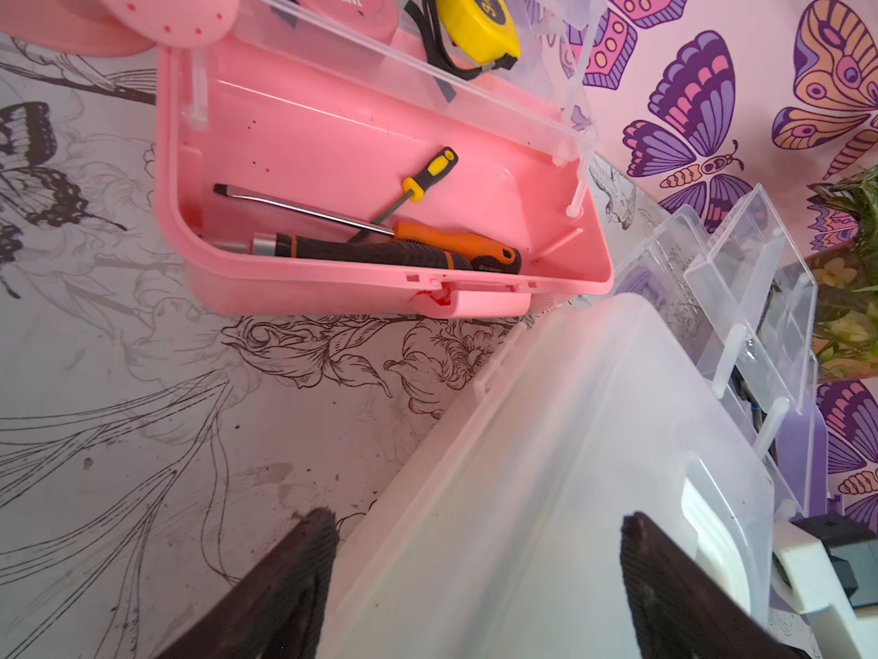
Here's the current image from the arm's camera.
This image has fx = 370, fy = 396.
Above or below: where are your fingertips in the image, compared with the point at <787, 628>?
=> Above.
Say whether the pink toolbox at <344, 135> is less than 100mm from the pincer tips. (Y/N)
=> N.
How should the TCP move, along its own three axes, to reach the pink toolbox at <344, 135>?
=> 98mm left, then 80mm up, then 227mm forward.
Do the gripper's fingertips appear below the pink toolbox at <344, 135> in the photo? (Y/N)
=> Y.
